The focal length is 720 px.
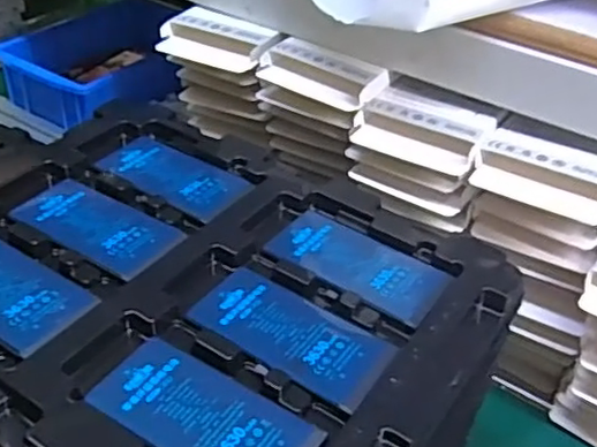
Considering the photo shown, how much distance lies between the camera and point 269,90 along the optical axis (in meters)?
0.488

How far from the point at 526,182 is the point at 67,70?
542 millimetres

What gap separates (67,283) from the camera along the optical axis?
33.1 centimetres

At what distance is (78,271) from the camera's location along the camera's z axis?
339 mm

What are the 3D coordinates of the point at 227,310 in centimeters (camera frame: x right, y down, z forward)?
(-3.2, 4.0, 32.6)

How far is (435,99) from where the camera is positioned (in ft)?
1.548

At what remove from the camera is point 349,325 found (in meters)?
0.326

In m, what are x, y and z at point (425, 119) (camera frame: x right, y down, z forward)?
(0.080, -0.066, 0.452)

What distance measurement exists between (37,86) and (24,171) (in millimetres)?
341

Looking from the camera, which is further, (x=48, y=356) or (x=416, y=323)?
(x=416, y=323)

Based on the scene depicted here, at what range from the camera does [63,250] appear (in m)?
0.350

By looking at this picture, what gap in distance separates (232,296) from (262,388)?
0.182 ft

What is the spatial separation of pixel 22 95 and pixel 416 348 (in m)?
0.564

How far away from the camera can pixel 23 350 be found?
0.972 feet

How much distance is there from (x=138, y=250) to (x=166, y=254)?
14mm

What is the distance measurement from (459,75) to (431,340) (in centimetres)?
20.9

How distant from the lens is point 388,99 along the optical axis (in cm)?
47.8

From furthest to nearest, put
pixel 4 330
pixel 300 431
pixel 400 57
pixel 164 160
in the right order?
pixel 400 57 → pixel 164 160 → pixel 4 330 → pixel 300 431

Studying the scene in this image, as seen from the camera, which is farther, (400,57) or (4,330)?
(400,57)

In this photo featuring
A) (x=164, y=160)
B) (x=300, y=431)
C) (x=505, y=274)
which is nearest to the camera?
(x=300, y=431)

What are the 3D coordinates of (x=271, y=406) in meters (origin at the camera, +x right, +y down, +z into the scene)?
(-0.011, 0.073, 0.286)

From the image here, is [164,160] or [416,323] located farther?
[164,160]

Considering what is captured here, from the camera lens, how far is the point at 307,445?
272 millimetres
